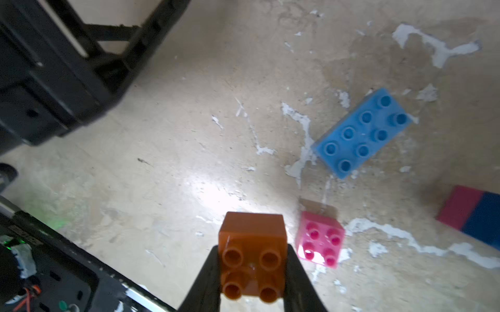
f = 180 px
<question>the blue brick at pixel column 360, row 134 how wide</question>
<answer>around 1.3 inches</answer>
